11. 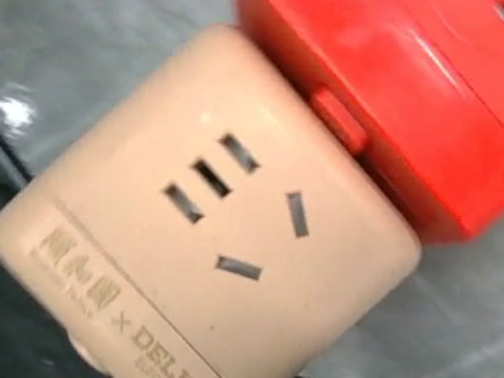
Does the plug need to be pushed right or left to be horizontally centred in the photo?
left
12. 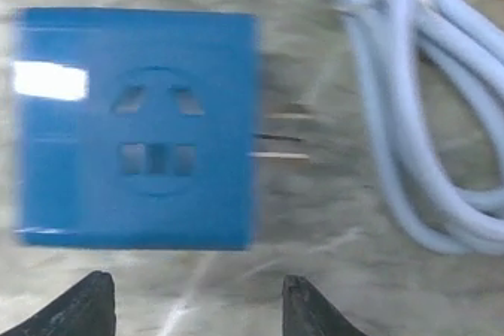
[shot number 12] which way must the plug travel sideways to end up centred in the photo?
right
